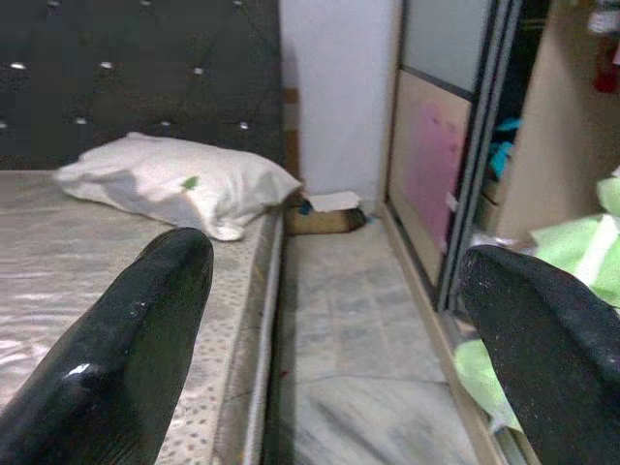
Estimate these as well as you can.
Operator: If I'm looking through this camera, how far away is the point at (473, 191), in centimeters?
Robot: Roughly 98.4 cm from the viewpoint.
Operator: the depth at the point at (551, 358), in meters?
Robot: The camera is 0.068 m from the point at (551, 358).
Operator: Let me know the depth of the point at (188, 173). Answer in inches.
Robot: Around 38.9 in.
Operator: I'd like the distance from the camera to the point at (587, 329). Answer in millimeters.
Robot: It's roughly 63 mm from the lens.
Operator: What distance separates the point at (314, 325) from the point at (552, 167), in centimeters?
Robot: Around 77.1 cm, point to point.
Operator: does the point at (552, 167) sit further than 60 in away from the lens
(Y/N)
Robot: N.
